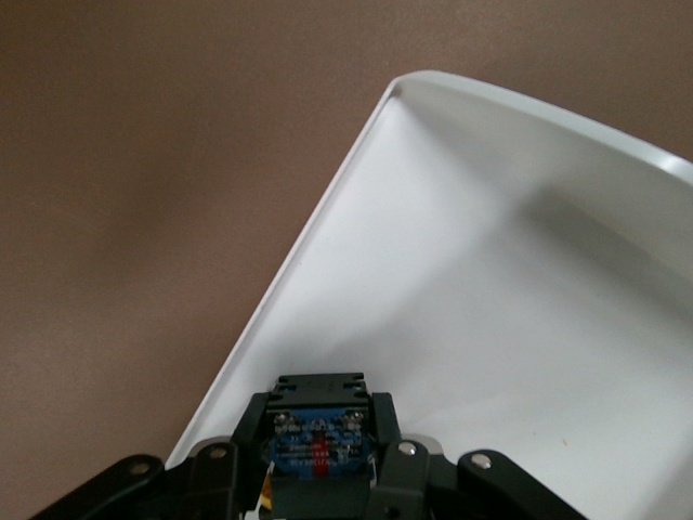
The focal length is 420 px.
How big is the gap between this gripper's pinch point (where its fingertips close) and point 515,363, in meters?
0.079

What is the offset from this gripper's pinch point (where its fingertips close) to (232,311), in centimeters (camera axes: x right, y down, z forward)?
(-5.6, -3.1, 7.6)

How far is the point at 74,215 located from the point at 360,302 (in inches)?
6.90

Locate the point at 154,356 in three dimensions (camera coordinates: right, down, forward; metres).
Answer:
(-0.113, 0.055, 0.241)

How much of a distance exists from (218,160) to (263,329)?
0.114 meters

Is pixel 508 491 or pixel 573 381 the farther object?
pixel 573 381

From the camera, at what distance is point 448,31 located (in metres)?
0.223

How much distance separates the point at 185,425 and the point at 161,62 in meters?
0.205

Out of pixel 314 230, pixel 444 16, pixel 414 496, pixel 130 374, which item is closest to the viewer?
pixel 414 496

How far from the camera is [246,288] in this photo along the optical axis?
0.780 feet

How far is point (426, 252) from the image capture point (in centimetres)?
15.8

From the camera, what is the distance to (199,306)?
0.782 ft

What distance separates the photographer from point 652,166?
0.103 metres

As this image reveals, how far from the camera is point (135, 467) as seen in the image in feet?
0.348

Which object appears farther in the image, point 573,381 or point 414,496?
point 573,381

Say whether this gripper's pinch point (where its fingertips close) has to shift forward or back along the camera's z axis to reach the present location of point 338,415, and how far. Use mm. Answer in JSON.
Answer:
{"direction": "back", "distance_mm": 31}

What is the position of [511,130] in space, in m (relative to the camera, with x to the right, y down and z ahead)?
(0.051, -0.041, 0.130)

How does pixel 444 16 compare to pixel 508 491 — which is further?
pixel 444 16

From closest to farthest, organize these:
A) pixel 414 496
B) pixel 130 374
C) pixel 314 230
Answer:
pixel 414 496, pixel 314 230, pixel 130 374

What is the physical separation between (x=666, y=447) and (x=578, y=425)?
38 millimetres

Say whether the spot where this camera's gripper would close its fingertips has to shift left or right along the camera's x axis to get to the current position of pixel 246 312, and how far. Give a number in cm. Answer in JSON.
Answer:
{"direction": "left", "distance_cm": 4.8}

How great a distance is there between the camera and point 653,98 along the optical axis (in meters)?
0.233

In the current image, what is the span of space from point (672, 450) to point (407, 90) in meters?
0.179

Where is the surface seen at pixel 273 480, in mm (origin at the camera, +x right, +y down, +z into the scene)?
(-24, 69, 132)

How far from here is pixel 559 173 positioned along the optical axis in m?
0.141

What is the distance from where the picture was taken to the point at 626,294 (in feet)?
0.536

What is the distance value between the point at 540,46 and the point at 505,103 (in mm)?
146
